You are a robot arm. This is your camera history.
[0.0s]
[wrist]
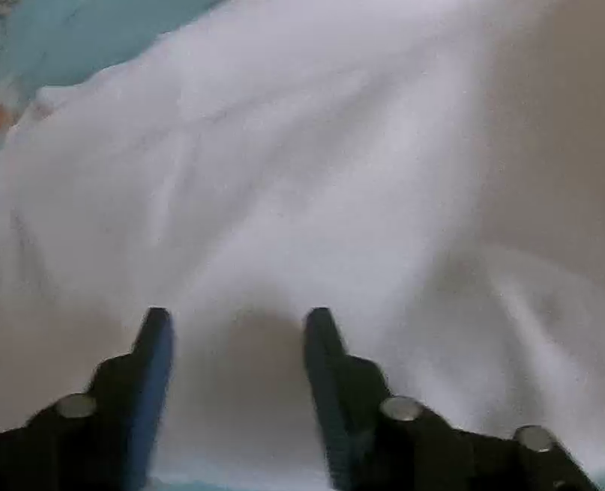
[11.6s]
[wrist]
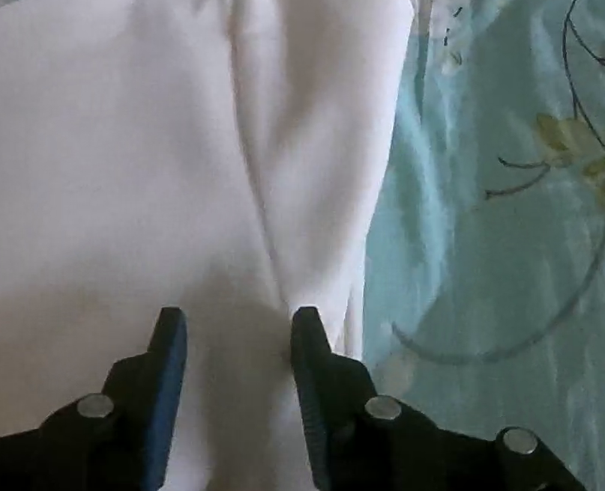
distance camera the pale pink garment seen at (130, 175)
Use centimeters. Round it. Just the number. 16
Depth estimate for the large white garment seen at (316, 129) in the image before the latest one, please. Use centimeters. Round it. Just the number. 17
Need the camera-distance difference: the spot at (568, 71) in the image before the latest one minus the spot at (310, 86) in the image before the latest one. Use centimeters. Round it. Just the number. -5
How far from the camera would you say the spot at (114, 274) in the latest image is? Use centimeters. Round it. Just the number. 14
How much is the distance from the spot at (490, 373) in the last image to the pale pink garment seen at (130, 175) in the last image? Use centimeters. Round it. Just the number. 14
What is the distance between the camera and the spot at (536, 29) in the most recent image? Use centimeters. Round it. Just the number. 20
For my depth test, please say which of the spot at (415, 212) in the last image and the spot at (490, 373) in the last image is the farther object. spot at (415, 212) in the last image
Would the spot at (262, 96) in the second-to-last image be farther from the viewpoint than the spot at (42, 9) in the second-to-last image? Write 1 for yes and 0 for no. 0
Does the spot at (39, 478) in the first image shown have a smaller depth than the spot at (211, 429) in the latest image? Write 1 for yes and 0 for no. 1
